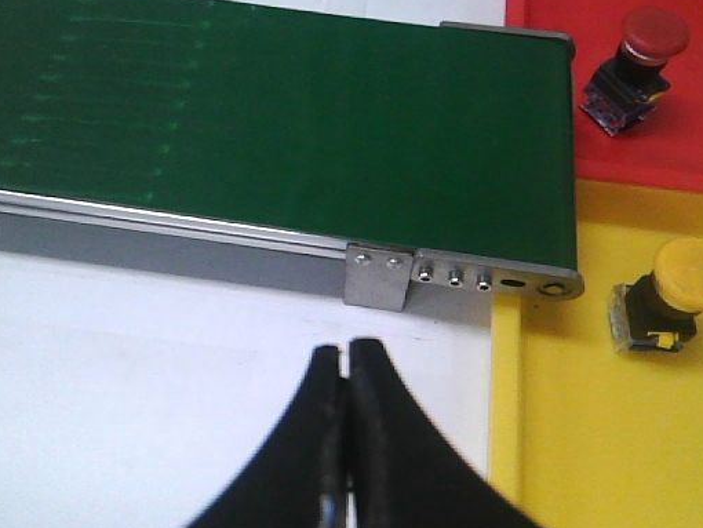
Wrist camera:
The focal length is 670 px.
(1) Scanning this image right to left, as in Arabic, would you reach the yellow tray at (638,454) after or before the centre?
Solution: before
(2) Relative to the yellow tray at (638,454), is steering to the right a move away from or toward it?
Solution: toward
